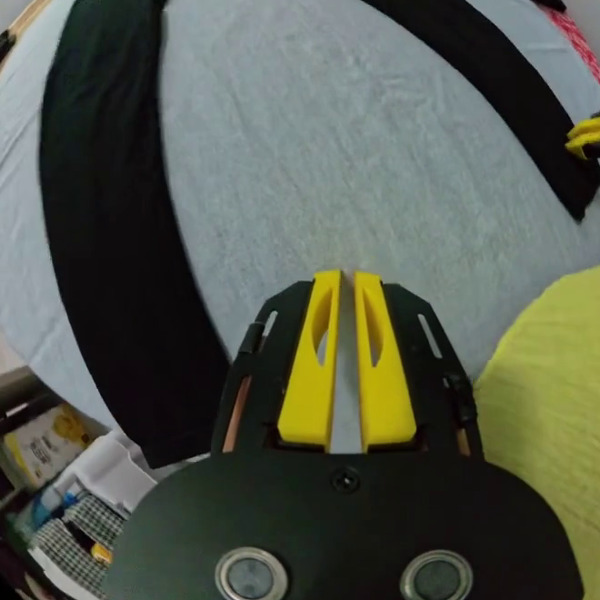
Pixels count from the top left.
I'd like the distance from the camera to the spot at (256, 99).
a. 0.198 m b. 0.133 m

a. 0.198 m

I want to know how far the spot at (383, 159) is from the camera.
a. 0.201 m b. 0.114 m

a. 0.201 m

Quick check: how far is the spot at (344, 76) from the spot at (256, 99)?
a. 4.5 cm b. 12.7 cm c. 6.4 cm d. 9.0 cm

d. 9.0 cm

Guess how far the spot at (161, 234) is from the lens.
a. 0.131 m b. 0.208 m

b. 0.208 m

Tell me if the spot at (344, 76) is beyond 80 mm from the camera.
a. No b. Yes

b. Yes

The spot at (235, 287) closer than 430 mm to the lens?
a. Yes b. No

a. Yes

